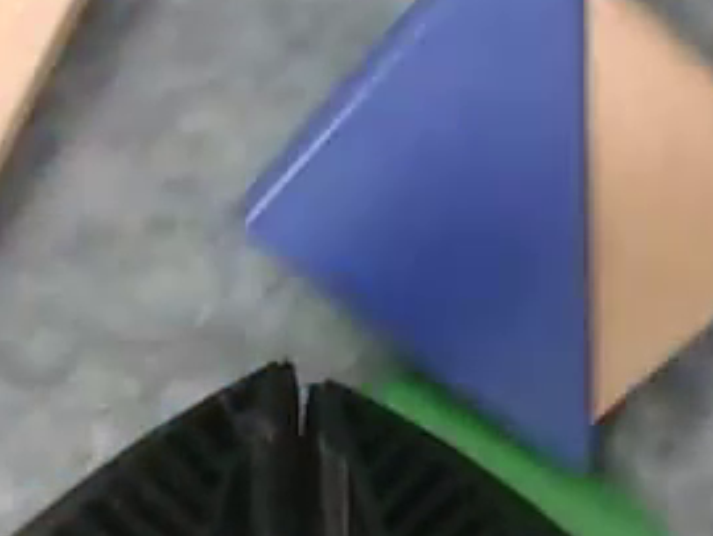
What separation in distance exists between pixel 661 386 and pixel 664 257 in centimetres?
2.2

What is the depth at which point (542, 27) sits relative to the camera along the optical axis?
0.108m

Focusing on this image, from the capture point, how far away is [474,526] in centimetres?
10.2

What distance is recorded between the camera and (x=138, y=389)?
13.7 centimetres

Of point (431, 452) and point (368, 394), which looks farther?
point (368, 394)

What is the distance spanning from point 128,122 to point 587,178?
0.152ft

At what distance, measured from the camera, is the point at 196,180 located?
125mm

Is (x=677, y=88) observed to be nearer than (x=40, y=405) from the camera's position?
Yes

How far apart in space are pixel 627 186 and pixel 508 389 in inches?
1.00

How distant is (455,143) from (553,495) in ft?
0.138

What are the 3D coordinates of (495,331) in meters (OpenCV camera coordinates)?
(0.014, 0.006, 0.123)

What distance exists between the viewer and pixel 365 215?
4.62 inches

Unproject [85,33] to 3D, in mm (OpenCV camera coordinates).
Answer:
(-27, -23, 117)

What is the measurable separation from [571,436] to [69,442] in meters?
0.057

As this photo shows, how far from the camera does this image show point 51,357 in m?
0.135

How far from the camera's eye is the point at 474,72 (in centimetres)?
11.0

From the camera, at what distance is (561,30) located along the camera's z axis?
0.109 metres

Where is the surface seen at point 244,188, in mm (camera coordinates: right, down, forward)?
(-12, -8, 125)

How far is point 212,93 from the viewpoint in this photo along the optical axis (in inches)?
4.72

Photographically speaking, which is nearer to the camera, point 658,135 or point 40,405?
point 658,135
